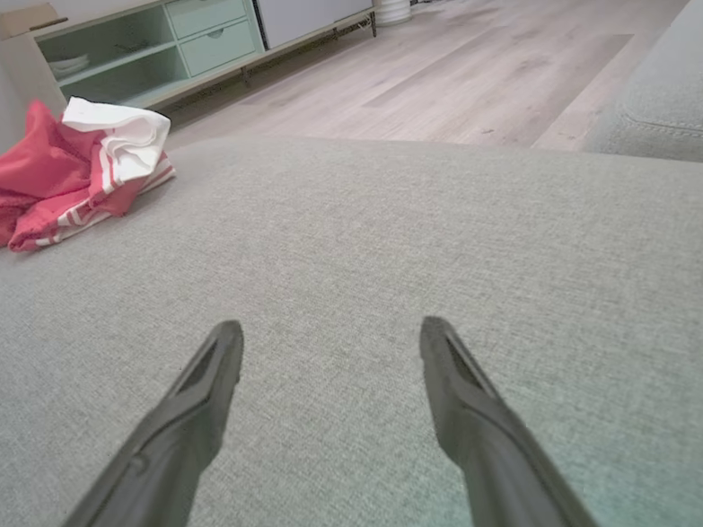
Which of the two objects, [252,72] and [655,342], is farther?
[252,72]

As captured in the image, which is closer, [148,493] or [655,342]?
[148,493]

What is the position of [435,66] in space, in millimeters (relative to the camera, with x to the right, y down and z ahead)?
(358, -839, 1983)

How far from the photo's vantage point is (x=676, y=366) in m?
0.14

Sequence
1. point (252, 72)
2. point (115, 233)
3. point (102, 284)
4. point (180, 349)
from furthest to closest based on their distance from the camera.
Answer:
point (252, 72) → point (115, 233) → point (102, 284) → point (180, 349)

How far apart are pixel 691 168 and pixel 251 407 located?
0.26 metres

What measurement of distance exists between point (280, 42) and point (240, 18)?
0.25m

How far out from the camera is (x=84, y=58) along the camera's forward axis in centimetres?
172.6

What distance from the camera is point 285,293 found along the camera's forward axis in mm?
205

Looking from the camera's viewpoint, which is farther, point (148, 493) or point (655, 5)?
point (655, 5)

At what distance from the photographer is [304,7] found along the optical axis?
232.7cm

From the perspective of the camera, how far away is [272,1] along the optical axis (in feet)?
7.09

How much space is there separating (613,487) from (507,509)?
0.224 ft

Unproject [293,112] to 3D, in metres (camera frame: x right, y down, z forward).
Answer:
(-0.238, -0.608, 1.832)

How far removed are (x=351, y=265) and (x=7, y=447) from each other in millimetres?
167

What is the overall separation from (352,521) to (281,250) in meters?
0.15

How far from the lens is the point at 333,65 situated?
94.61 inches

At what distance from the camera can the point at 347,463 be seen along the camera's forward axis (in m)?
0.13

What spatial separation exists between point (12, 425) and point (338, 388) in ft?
0.48

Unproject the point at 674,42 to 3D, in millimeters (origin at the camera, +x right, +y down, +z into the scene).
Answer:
(378, -259, 546)

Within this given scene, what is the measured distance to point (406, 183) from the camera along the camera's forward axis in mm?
286

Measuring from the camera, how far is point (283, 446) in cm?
13.9

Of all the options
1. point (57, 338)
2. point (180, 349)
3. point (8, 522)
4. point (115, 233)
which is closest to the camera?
point (8, 522)
